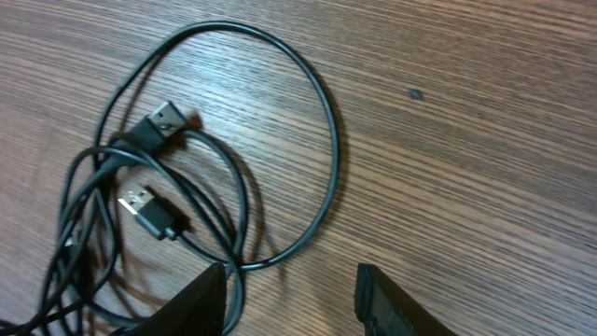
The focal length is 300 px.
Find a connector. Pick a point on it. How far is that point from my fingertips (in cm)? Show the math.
Where the fingertips would meet: at (294, 278), depth ≈ 9.5 cm
Connector: at (140, 202), depth ≈ 14.4 cm
Ahead = object depth − fingertip depth = 14.4 − 9.5 = 4.9 cm
Right of the fingertips ≈ -7.4 cm
Down from the fingertips ≈ -1.8 cm
Distance = √(ahead² + right² + down²) = √(4.9² + (-7.4)² + (-1.8)²) = 9.1 cm
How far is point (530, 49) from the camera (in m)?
0.106
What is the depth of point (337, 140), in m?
0.122
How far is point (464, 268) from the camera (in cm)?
11.3
